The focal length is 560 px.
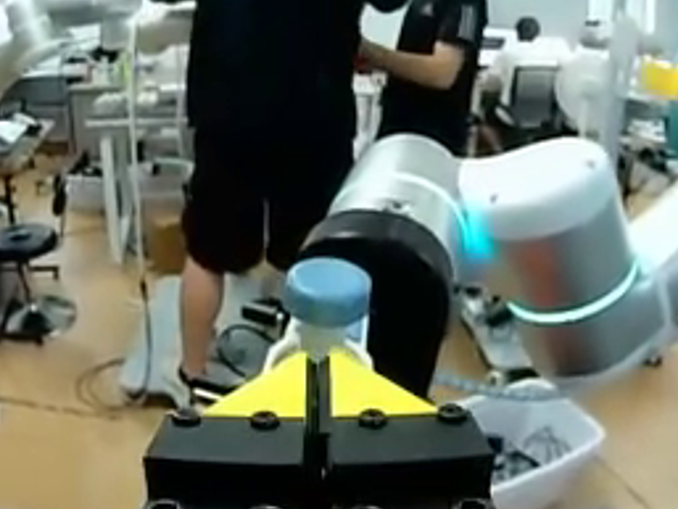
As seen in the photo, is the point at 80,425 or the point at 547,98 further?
the point at 547,98

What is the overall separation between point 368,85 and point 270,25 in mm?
2150

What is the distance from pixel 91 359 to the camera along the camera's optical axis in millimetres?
1940

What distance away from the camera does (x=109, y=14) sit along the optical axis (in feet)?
4.21

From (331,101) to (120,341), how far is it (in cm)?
138.1

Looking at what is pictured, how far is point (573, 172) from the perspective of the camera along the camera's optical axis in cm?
32.7

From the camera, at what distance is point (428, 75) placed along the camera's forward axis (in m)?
1.46

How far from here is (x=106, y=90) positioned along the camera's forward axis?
3210mm

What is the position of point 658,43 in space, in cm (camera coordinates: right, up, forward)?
(112.5, 67.6, 161.8)

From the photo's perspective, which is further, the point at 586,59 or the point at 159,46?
the point at 586,59

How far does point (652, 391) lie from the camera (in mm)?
1815

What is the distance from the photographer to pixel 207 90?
1223mm

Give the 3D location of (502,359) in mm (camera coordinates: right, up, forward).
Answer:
(575, -388, 1914)

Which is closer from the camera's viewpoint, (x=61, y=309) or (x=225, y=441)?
(x=225, y=441)

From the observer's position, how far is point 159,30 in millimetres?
1392

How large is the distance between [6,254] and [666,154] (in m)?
2.67

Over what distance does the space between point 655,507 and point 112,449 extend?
1593mm
